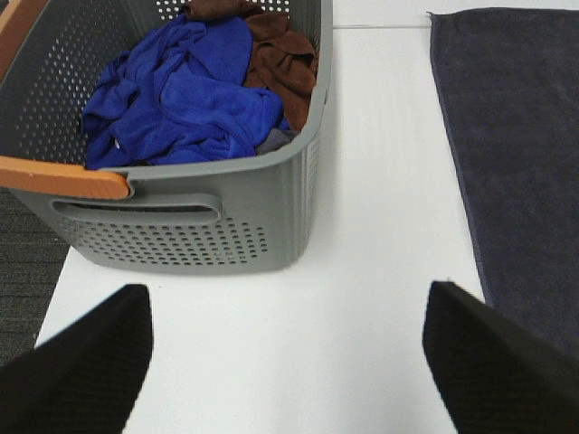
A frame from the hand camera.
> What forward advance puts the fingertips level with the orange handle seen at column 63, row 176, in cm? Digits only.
16.1
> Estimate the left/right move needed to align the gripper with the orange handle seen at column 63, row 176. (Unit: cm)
13.4 to the left
